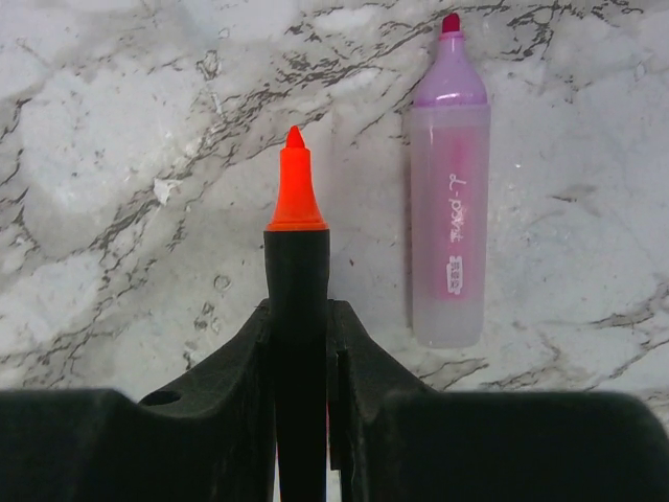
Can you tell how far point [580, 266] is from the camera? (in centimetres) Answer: 15.8 centimetres
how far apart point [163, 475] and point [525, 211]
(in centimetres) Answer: 14.1 centimetres
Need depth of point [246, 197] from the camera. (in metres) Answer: 0.152 metres
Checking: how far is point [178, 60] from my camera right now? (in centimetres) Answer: 14.0 centimetres
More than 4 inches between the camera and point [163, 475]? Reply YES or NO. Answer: NO
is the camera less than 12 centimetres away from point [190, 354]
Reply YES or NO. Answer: NO
